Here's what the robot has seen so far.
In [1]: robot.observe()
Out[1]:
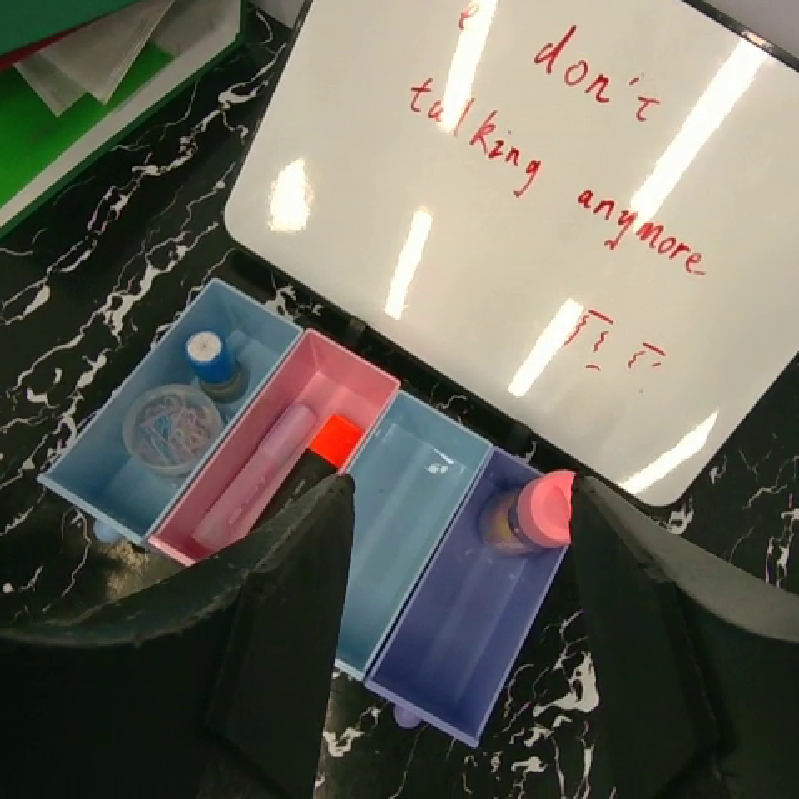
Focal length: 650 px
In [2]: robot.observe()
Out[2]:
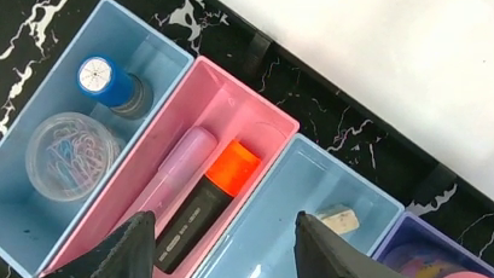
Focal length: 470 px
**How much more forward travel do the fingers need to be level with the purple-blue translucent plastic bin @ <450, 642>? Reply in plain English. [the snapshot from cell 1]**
The forward offset of the purple-blue translucent plastic bin @ <450, 642> from the gripper's fingertips along the tool axis is 0.09 m.

